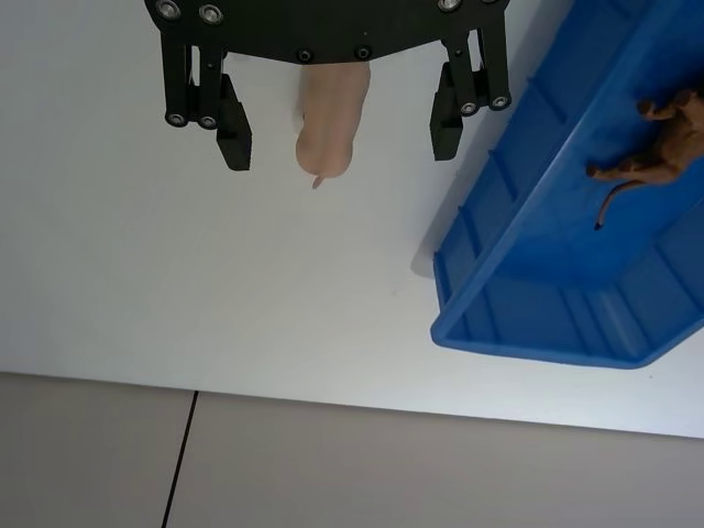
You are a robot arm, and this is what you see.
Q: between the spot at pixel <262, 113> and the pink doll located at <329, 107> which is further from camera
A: The spot at pixel <262, 113>
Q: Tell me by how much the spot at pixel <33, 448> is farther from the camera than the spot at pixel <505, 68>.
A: 28.9 centimetres
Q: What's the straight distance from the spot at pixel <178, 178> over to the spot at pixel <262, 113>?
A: 7.7 centimetres
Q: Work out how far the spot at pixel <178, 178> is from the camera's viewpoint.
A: 28.7 centimetres
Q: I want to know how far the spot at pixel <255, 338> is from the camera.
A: 41.6 centimetres
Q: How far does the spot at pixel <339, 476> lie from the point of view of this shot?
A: 47.3 centimetres
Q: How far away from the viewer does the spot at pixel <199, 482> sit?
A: 43.7 centimetres
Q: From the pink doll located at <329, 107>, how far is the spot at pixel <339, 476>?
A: 40.9 centimetres
